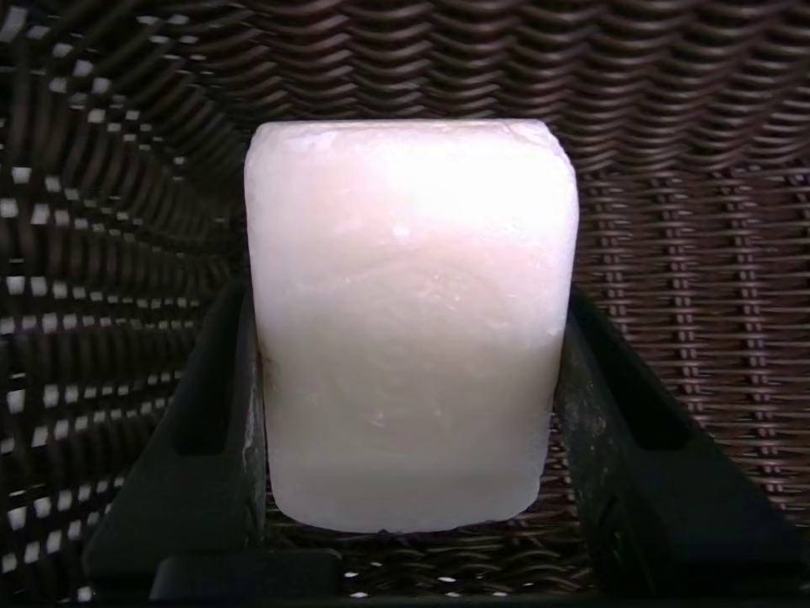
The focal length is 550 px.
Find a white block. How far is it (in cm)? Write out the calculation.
Pixel: (406, 321)
Edge pixels: (410, 121), (416, 531)
Span in pixels = sqrt((416 - 410)^2 + (531 - 121)^2) = 410 px
True span ≈ 8.5 cm
Distance = focal length * true span / span in pixels = 550 * 8.5 / 410 = 11.4 cm
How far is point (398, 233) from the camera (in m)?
0.099
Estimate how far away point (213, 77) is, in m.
0.146
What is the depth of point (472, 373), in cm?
10.7
